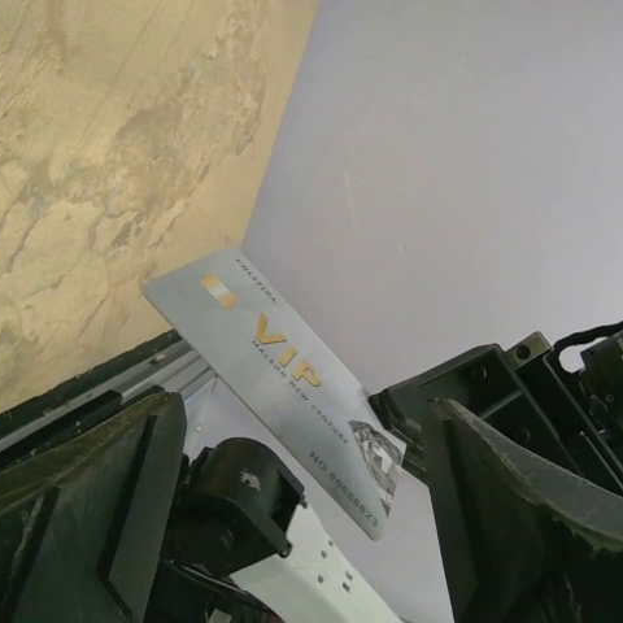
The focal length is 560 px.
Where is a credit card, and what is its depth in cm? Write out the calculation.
Location: (273, 377)
Endpoints: (185, 266), (394, 492)
Span in pixels = √((394 − 185)² + (492 − 266)²) = 308 px
True span ≈ 8.4 cm
Depth = focal length × true span / span in pixels = 560 × 8.4 / 308 = 15.3 cm
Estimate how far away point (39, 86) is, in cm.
23.0
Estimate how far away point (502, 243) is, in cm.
62.4
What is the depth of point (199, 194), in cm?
44.8
